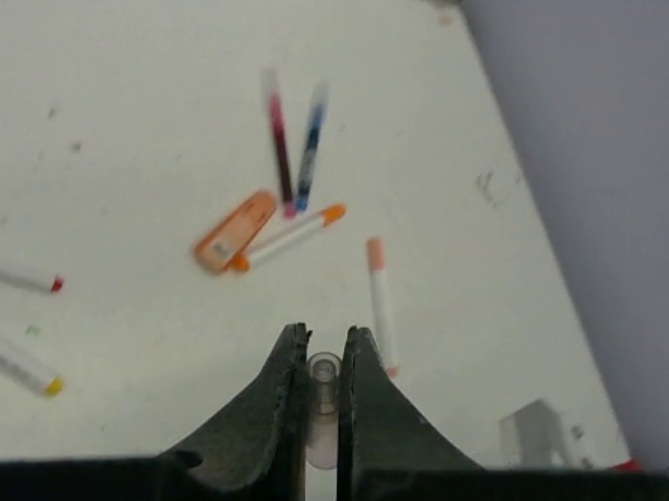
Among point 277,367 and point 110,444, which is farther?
point 110,444

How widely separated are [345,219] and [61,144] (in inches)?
9.15

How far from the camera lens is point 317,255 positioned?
492mm

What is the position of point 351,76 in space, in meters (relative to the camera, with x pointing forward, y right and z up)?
(0.593, 0.017, 0.177)

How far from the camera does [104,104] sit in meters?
0.421

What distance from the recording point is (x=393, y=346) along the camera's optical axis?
506mm

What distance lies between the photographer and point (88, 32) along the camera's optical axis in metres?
0.432

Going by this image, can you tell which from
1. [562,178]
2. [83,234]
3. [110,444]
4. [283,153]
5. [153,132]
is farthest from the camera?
[562,178]

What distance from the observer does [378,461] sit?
7.2 cm

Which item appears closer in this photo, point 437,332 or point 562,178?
point 437,332

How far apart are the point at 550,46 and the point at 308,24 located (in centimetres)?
35.0

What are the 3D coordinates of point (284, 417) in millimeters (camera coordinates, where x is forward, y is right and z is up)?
(92, -8, -26)

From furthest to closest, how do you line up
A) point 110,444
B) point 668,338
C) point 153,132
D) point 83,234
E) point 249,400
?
point 668,338, point 153,132, point 83,234, point 110,444, point 249,400

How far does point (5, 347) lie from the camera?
12.98 inches

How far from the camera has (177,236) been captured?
1.382 feet

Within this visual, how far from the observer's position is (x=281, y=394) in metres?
0.100

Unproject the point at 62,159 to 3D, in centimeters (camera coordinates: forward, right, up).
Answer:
(39.1, -17.6, 5.9)

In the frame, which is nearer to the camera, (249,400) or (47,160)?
(249,400)

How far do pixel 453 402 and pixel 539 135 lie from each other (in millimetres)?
412

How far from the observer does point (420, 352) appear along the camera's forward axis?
525 mm

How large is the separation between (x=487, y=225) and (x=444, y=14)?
297mm

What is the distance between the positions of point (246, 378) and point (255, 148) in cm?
18.7

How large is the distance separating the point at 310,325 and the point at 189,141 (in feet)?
0.553
